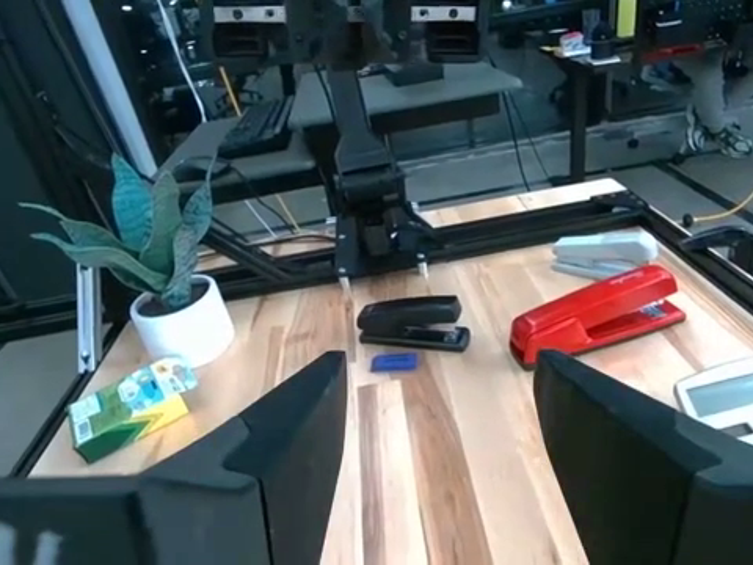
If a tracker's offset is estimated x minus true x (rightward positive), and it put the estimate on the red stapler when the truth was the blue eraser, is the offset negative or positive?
positive
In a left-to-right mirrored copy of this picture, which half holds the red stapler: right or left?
left
